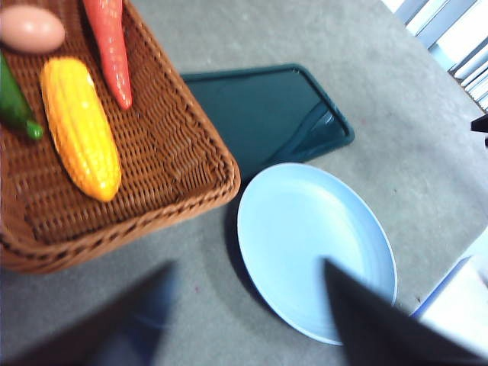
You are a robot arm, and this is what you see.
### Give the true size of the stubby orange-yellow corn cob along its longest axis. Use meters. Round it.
0.14 m

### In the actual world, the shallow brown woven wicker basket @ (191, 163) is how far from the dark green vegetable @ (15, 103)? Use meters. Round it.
0.15 m

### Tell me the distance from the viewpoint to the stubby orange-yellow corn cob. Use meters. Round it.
0.28 m

